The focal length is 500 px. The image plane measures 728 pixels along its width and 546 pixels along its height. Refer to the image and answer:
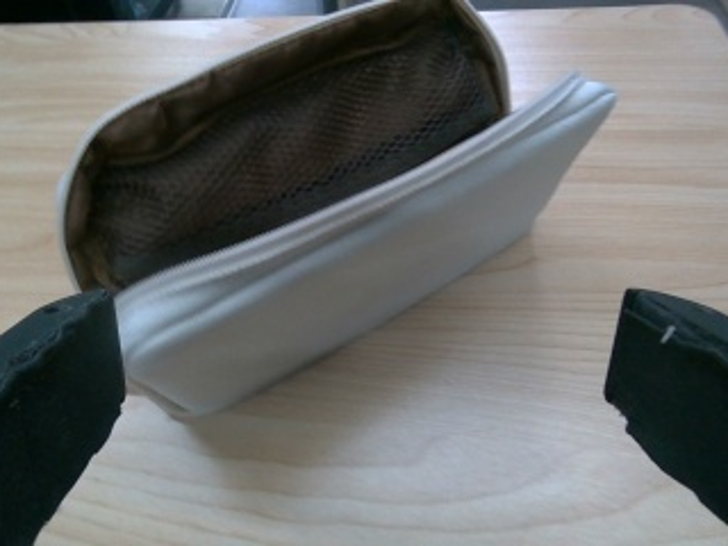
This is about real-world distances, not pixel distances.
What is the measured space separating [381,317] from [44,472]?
0.177 m

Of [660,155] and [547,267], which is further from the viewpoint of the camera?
[660,155]

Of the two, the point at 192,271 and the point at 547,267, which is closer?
the point at 192,271

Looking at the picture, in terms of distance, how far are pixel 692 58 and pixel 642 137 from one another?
9.6cm

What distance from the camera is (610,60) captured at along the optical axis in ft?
1.169

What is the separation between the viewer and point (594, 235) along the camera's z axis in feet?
0.885

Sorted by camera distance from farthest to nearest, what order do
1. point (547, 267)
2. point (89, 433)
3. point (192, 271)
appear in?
point (547, 267) → point (192, 271) → point (89, 433)

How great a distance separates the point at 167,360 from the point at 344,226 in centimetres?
6.6

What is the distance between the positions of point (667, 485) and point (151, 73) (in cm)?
41.0

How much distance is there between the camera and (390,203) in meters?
0.147

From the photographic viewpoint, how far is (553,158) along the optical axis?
195 mm

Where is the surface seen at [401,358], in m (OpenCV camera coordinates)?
(0.017, 0.040, 0.232)

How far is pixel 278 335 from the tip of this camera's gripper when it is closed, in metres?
0.072

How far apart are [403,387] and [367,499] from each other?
50mm

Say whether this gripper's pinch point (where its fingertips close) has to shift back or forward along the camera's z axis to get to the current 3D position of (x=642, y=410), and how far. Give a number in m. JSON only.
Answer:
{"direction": "back", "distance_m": 0.028}

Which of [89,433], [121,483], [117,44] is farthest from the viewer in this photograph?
[117,44]

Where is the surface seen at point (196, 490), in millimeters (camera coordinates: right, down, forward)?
(-69, 90, 199)

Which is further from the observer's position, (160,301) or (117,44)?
(117,44)

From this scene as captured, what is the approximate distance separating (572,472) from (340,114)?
17.0 centimetres

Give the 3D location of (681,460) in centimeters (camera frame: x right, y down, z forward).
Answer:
(4.8, 2.8, 7.8)

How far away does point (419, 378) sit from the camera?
0.226 metres

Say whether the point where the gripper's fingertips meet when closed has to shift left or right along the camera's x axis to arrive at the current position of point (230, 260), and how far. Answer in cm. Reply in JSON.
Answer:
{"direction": "left", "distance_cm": 3.6}

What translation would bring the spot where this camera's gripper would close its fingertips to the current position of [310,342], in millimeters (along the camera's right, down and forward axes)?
(-21, 22, 91)

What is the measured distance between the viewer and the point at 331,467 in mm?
204

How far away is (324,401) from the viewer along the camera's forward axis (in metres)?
0.220

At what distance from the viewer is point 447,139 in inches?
8.60

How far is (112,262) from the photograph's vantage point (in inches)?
6.98
